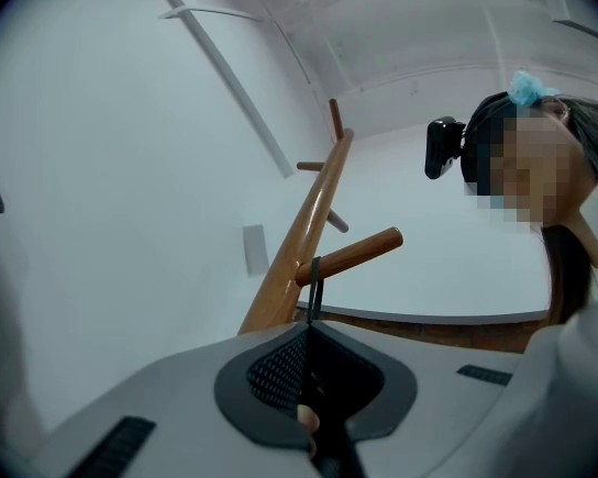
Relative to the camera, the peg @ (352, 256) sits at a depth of 13.1 centimeters.
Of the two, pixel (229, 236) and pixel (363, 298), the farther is pixel (229, 236).
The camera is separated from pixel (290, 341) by 8.2 centimeters.
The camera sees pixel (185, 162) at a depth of 54.5 centimeters.
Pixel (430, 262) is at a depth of 43.5 centimeters.
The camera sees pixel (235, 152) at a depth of 73.7 centimeters.
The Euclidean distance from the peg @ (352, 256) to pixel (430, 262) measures 48.1 centimeters.
